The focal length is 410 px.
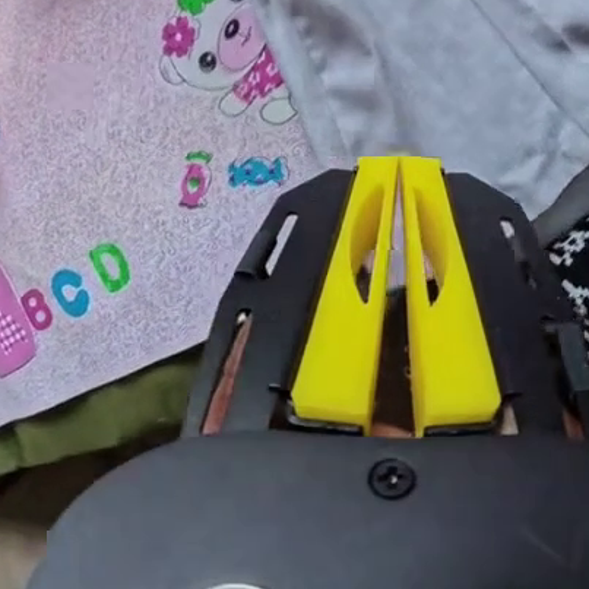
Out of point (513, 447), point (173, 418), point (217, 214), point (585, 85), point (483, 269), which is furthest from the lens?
point (173, 418)

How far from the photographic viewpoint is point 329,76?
220mm

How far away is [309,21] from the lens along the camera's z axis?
20.7 cm

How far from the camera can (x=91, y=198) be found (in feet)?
0.990

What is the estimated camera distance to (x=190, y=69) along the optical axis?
0.246 metres

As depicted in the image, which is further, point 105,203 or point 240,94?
point 105,203

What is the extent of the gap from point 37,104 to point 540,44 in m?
0.383

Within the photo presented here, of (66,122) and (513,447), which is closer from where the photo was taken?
(513,447)

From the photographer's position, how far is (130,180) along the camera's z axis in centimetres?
28.6

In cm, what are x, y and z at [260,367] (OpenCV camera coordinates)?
(-0.6, 1.3, 7.6)

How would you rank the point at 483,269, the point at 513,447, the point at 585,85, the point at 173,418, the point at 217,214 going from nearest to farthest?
the point at 513,447, the point at 483,269, the point at 585,85, the point at 217,214, the point at 173,418

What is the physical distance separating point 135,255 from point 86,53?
6.24 inches

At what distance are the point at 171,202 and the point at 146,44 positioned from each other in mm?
114

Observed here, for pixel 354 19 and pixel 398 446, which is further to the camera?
pixel 354 19

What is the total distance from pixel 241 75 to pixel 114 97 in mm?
107

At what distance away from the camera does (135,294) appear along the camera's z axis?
12.49 inches

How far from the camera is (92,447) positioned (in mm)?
418

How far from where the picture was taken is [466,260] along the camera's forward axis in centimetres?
8.4

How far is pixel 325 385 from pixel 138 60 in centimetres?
28.0

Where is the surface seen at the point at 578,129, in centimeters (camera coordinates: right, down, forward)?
(16.8, -9.0, 19.0)

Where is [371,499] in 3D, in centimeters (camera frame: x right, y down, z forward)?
(0.9, 2.9, 5.5)

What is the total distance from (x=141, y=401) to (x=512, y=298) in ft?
1.153

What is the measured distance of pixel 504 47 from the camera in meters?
0.186
